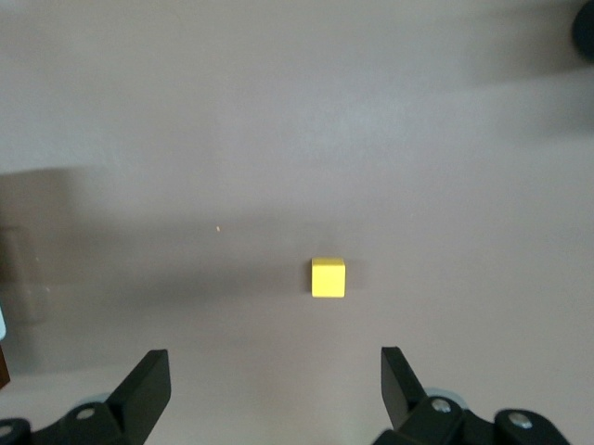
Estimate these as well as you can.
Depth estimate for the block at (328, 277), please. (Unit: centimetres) 53.8 centimetres
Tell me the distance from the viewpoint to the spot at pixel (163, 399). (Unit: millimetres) 147 millimetres
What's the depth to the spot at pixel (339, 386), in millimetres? 622 millimetres
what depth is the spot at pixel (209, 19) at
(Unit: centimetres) 52.4 centimetres
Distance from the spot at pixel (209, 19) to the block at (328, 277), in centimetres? 42.1 centimetres
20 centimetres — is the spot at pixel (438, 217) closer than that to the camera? nope
